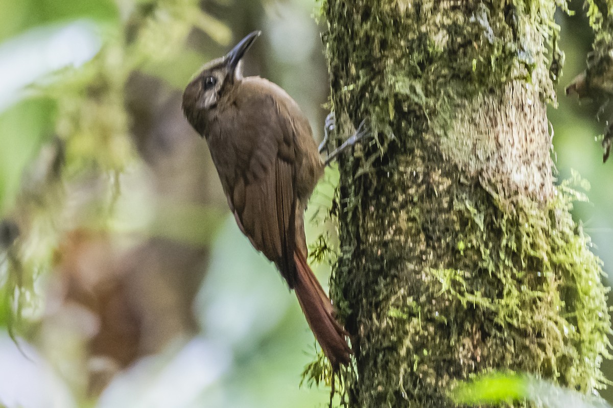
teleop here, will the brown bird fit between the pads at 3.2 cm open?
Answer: no
